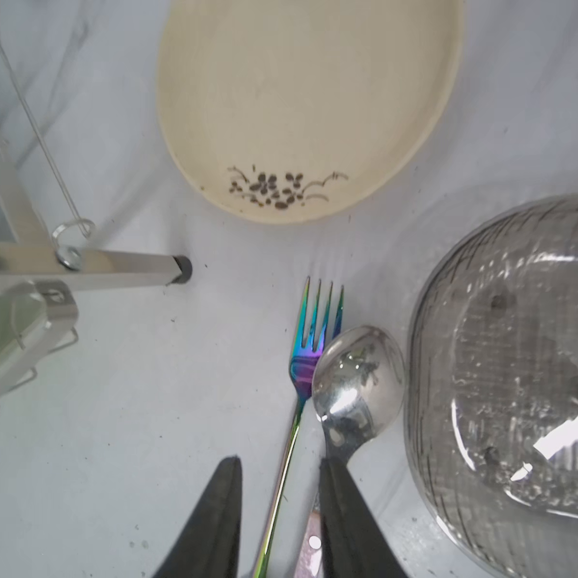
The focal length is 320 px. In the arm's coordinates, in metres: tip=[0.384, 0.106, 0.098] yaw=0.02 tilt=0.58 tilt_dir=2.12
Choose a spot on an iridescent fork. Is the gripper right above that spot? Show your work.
Iridescent fork: pixel (308, 344)
Spot straight below the gripper: (326, 409)
Offset right in the image ≈ -0.014 m
Offset up in the image ≈ 0.025 m
Image right, in the arm's axes = (cos(yaw), sin(yaw)) = (cos(0.02), sin(0.02)) = (1.000, 0.020)
Image up, in the arm's axes = (-sin(yaw), cos(yaw)) = (-0.020, 1.000)
Move = offset right * image right + offset up * image up = -0.014 * (1.000, 0.020) + 0.025 * (-0.020, 1.000) = (-0.015, 0.025) m
New position = tip + move = (0.384, 0.106) + (-0.015, 0.025) = (0.369, 0.131) m
Distance to move = sqrt((-0.015)^2 + 0.025^2) = 0.029 m
Lined up (within 0.02 m)? 0.029 >= 0.02, so no
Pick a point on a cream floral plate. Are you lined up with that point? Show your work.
Cream floral plate: pixel (305, 91)
Spot straight below the gripper: (326, 409)
Offset right in the image ≈ -0.016 m
Offset up in the image ≈ 0.153 m
Image right, in the arm's axes = (cos(yaw), sin(yaw)) = (cos(0.02), sin(0.02)) = (1.000, 0.020)
Image up, in the arm's axes = (-sin(yaw), cos(yaw)) = (-0.020, 1.000)
Move = offset right * image right + offset up * image up = -0.016 * (1.000, 0.020) + 0.153 * (-0.020, 1.000) = (-0.019, 0.153) m
New position = tip + move = (0.384, 0.106) + (-0.019, 0.153) = (0.365, 0.259) m
Distance to move = sqrt((-0.019)^2 + 0.153^2) = 0.154 m
Lined up (within 0.02 m)? 0.154 >= 0.02, so no
